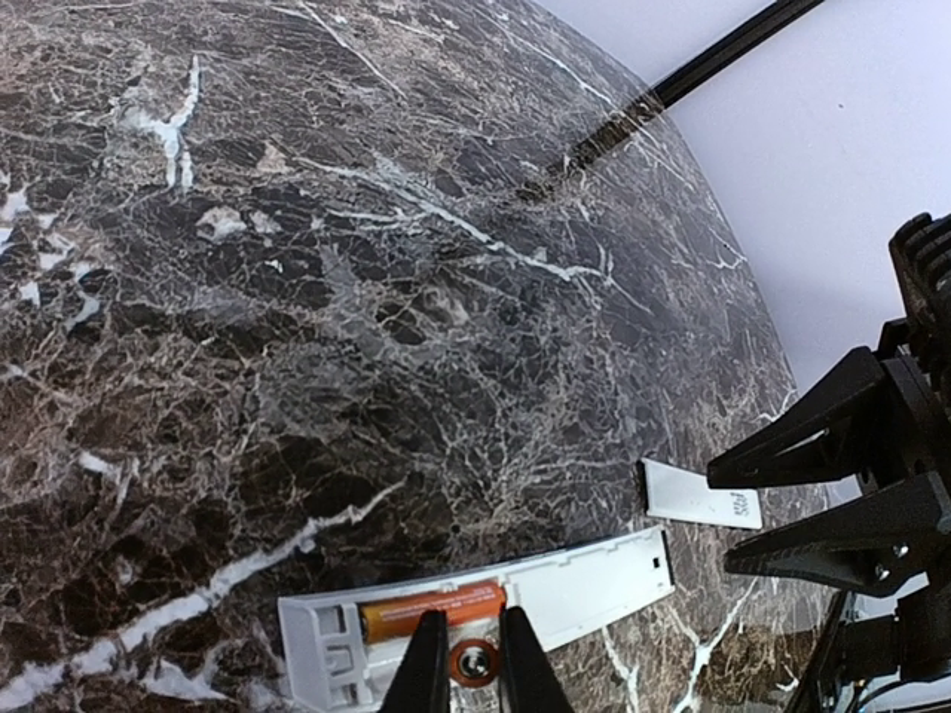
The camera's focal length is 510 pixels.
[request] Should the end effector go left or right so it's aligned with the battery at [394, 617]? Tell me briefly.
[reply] Left, as far as I can tell.
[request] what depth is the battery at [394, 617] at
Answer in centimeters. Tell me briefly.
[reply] 10.9 centimetres or so.
